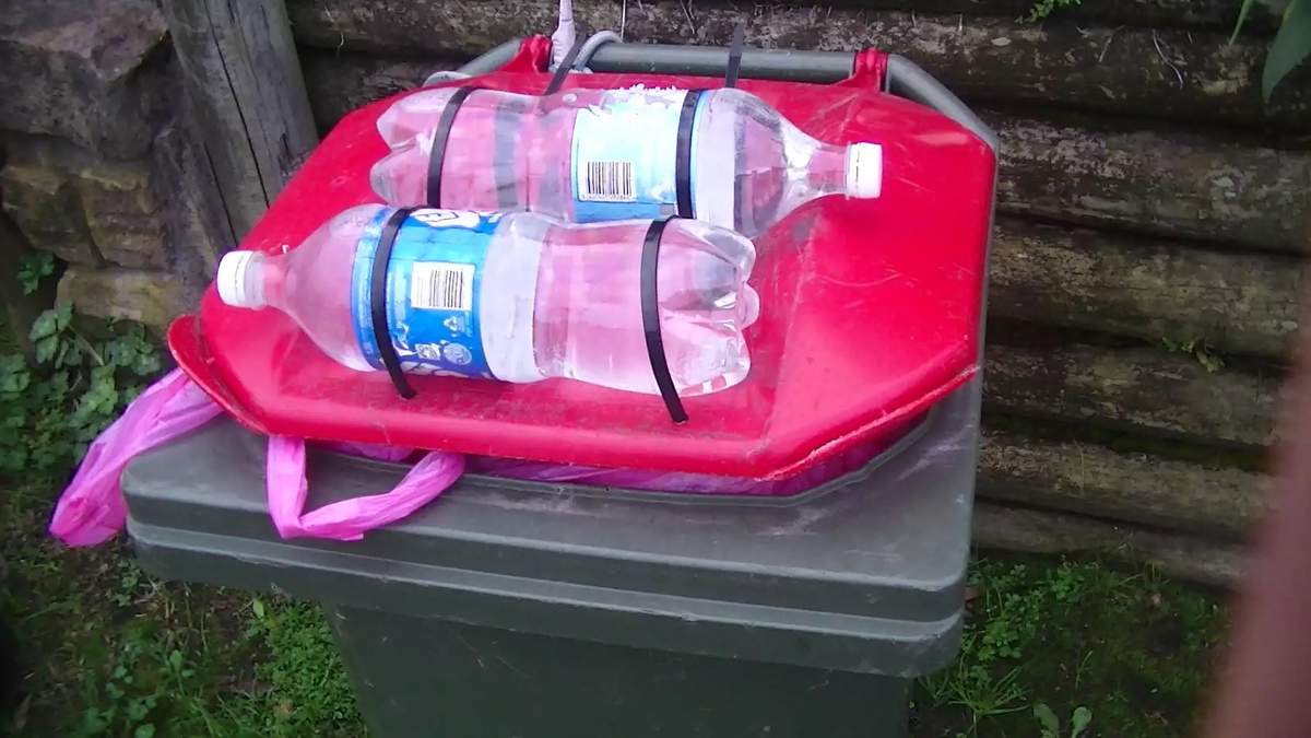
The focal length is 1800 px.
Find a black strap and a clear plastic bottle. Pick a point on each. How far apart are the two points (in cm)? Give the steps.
Black strap: pixel (654, 324), depth ≈ 102.3 cm
Clear plastic bottle: pixel (516, 295), depth ≈ 107.6 cm
Offset across the image ≈ 8.5 cm
Depth offset = 107.6 − 102.3 = 5.3 cm
Straight-line distance = √(offset across the image² + depth offset²) = √(8.5² + 5.3²) = 10.0 cm
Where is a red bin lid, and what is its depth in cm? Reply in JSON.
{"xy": [804, 343], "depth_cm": 105.8}
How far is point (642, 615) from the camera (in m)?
1.070
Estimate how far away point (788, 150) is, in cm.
116.6
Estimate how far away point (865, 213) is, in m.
1.135
